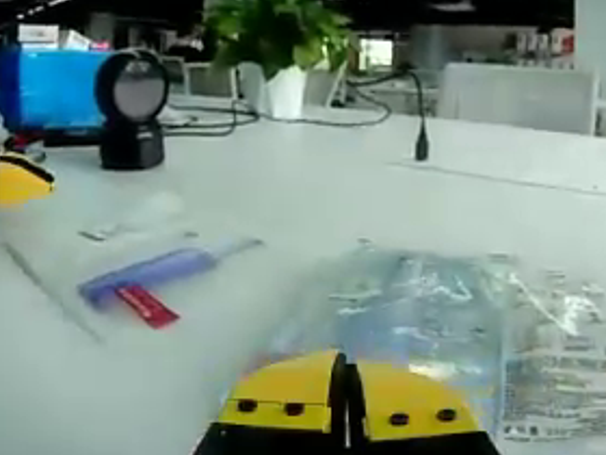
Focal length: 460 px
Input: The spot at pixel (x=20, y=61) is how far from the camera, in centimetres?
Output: 65.0 centimetres
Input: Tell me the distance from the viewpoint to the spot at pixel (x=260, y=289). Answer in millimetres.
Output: 248 millimetres
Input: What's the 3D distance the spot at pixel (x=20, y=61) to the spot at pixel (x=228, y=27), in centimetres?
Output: 46.3 centimetres
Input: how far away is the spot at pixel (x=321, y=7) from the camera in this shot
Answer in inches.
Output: 37.5 inches
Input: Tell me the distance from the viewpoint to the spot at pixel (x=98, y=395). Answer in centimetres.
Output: 15.8 centimetres
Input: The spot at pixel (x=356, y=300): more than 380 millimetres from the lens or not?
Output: No
